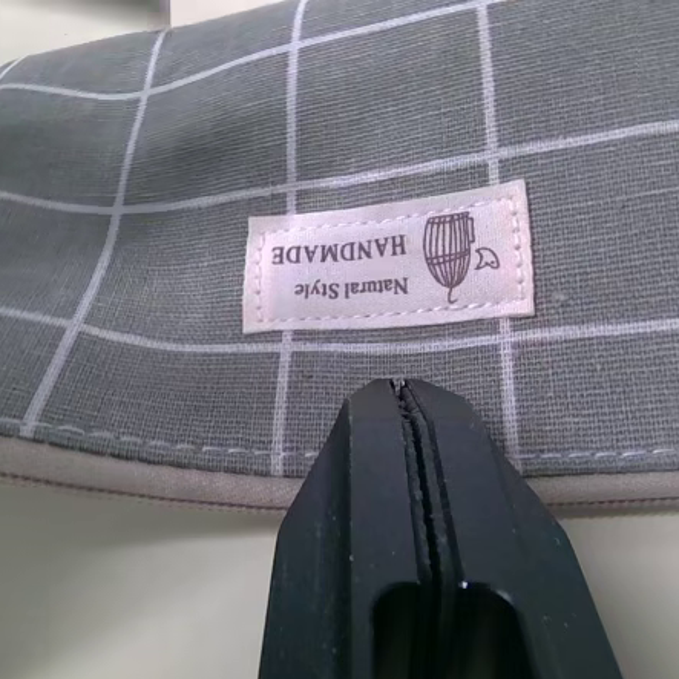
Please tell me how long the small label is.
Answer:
5.1cm
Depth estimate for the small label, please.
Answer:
10.4cm
